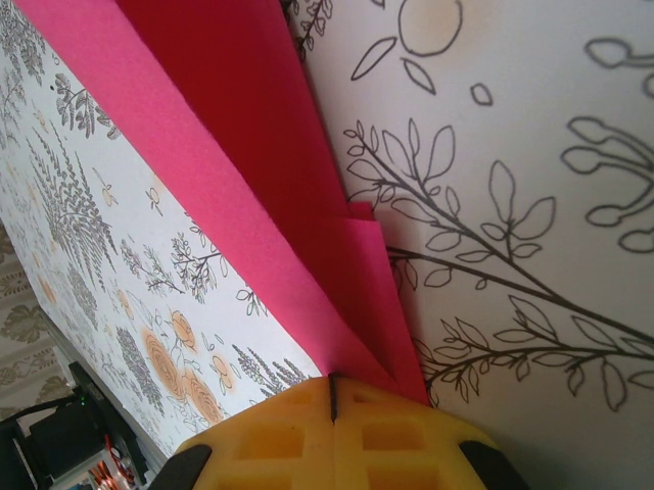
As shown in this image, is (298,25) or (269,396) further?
(269,396)

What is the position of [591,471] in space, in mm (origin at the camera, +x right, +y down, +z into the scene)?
(37, 32, 56)

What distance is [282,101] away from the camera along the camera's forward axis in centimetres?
6.4

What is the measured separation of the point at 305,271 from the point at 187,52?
39 mm

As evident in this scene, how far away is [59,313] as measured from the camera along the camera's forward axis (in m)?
0.449

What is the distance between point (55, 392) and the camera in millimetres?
698

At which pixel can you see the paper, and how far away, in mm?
[257, 153], 64 mm

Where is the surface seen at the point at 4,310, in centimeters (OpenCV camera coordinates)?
(-52.0, 10.6, 63.0)

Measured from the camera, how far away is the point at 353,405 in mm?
75

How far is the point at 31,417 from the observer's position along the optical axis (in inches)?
16.32

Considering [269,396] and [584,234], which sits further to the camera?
[269,396]

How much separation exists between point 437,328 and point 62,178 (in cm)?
22.3

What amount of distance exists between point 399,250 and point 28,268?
610 mm

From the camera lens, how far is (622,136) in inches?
1.59

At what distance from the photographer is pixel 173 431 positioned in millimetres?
244

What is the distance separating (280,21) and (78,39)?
4.0 cm

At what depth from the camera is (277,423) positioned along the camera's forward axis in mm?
70
